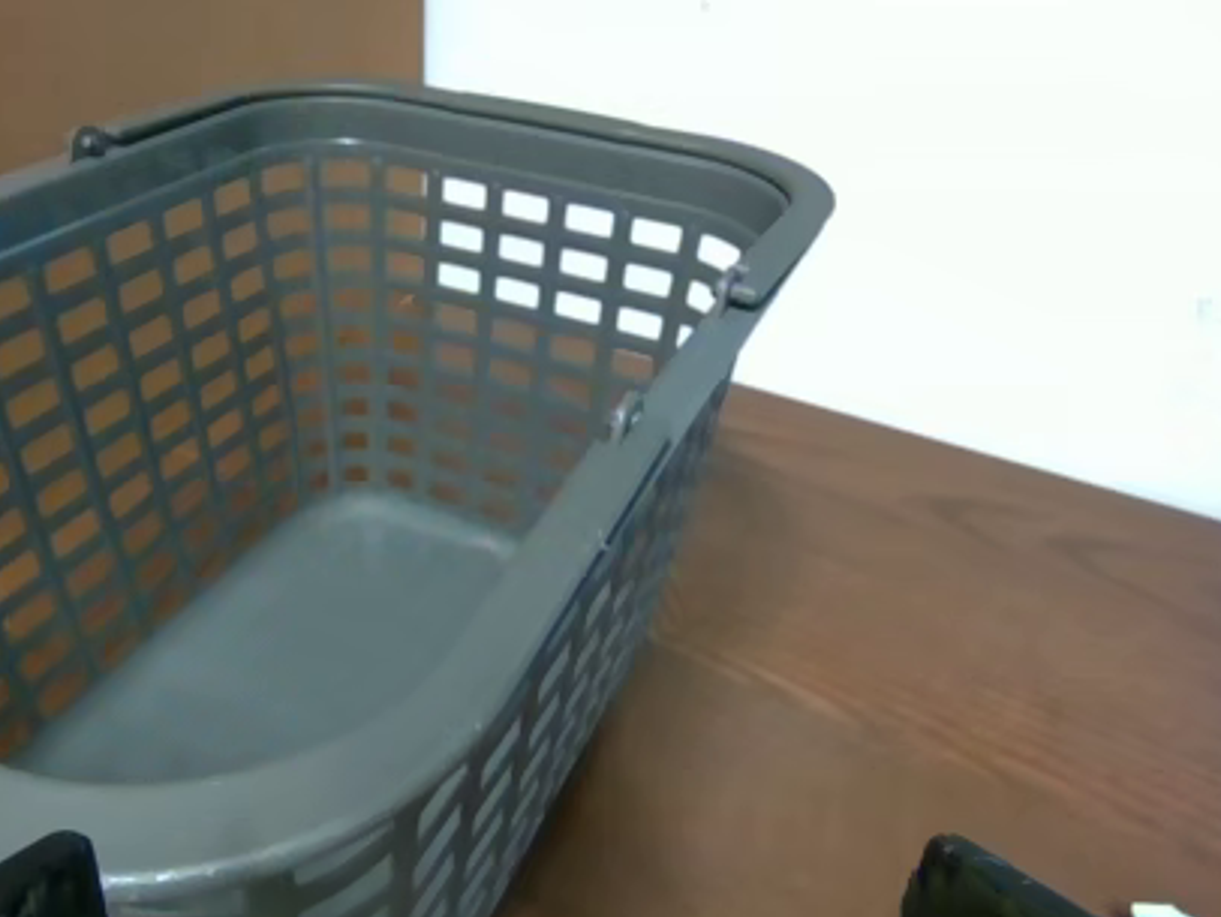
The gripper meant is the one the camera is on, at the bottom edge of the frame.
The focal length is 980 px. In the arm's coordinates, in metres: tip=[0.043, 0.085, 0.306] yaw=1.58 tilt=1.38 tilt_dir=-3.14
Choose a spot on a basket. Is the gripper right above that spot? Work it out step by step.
Basket: at (735, 272)
Where the gripper would land: below the picture
Gap right in the picture ≈ 0.081 m
Gap up in the picture ≈ 0.263 m
Picture right, in the arm's axes = (cos(yaw), sin(yaw)) = (cos(1.58), sin(1.58)) = (-0.009, 1.000)
Picture up, in the arm's axes = (-sin(yaw), cos(yaw)) = (-1.000, -0.009)
Move = gap right · picture right + gap up · picture up = 0.081 · (-0.009, 1.000) + 0.263 · (-1.000, -0.009) = (-0.264, 0.079) m
Target = tip + move = (0.043, 0.085) + (-0.264, 0.079) = (-0.221, 0.164) m
Length of the move = √((-0.264)² + 0.079²) = 0.276 m
Lined up (within 0.02 m)? 0.276 ≥ 0.02, so no
